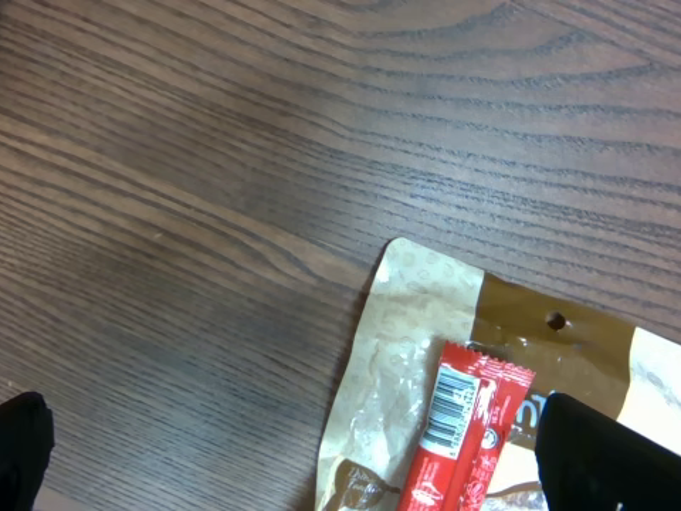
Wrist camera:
1. Lateral shift needed to align the end effector with the red wrapper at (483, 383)? A rough figure will do.
It's 3 inches right.
2. In 3D, how far are the fingertips from the brown snack pouch at (600, 361)? A rough figure will do.
6 inches away.
